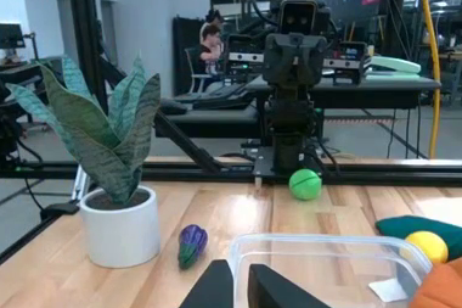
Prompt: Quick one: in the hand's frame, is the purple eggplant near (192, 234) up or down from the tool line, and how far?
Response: 5.4 in down.

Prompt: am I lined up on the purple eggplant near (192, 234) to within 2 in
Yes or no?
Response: No.

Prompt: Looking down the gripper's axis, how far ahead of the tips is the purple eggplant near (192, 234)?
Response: 13.6 in.

